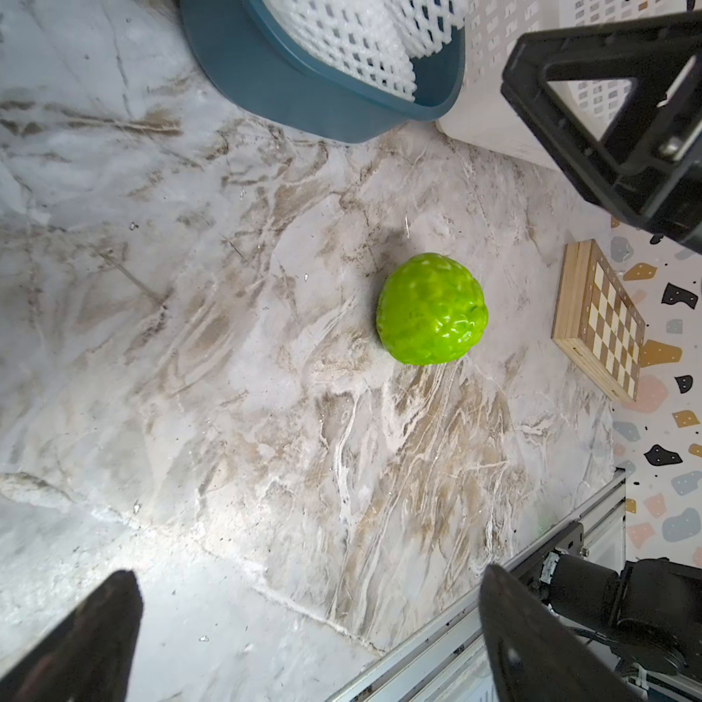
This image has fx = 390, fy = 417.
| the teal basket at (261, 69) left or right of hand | left |
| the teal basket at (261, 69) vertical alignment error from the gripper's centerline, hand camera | 12 centimetres up |
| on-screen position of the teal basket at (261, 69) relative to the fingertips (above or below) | above |
